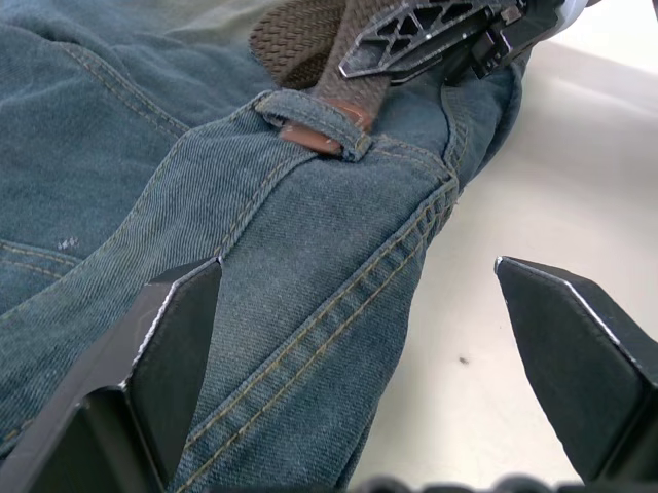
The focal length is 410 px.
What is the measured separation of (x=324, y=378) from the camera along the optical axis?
4.69 inches

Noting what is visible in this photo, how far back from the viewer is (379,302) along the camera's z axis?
0.136 m

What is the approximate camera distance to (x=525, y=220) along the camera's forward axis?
0.672 feet

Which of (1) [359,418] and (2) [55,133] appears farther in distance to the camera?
(2) [55,133]

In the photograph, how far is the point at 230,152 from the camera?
0.537 feet

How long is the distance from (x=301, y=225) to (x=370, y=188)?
0.108 ft

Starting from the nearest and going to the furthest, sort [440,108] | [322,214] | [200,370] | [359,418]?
[200,370]
[359,418]
[322,214]
[440,108]

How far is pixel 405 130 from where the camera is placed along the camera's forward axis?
0.616ft

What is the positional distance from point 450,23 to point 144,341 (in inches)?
7.39

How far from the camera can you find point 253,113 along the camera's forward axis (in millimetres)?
173

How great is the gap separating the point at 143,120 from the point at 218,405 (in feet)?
0.481

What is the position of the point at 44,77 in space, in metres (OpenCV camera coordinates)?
(-0.137, -0.082, 0.193)

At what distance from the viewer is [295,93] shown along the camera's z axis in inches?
6.78

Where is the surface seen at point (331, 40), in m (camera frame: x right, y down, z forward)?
(0.002, -0.110, 0.214)

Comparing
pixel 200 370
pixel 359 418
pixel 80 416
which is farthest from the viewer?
pixel 359 418

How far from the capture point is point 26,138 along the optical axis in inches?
6.88

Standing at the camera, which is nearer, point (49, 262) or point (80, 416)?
point (80, 416)

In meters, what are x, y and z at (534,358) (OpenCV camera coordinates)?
(0.045, 0.024, 0.087)

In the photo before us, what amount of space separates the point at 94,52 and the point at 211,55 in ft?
0.207

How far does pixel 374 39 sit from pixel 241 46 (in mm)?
109

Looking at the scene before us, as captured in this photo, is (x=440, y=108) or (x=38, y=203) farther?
(x=440, y=108)

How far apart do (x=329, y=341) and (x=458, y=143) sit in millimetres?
121

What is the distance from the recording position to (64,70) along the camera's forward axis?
0.198 metres
